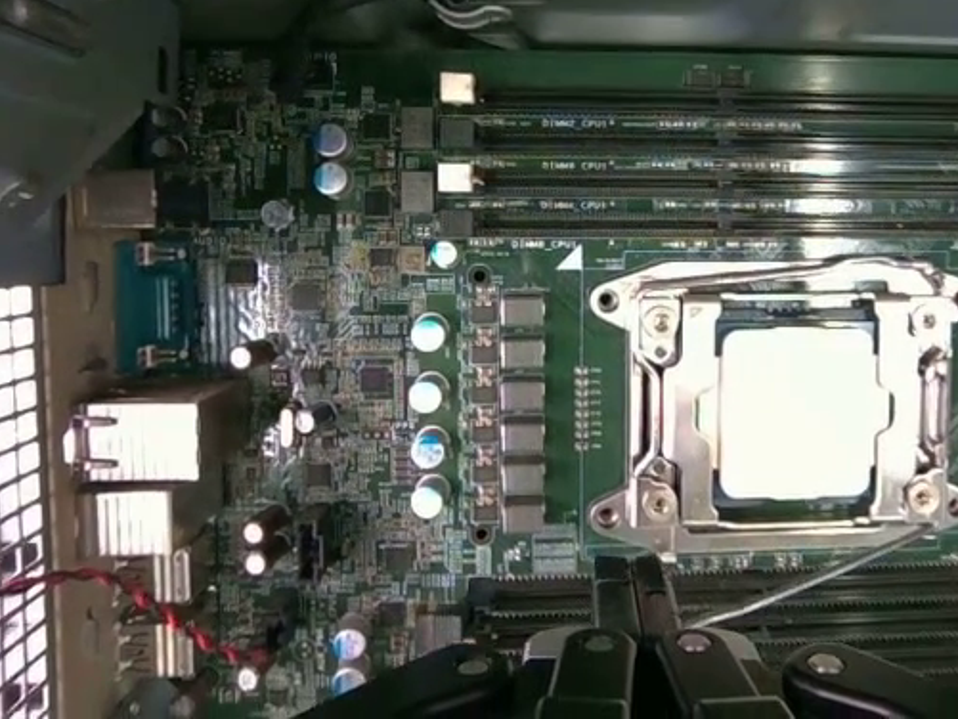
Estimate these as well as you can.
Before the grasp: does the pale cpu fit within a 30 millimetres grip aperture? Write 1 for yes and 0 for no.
0
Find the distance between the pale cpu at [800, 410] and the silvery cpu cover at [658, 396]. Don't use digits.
Thirty-five millimetres.
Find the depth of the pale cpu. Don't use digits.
One hundred eighty-eight millimetres.
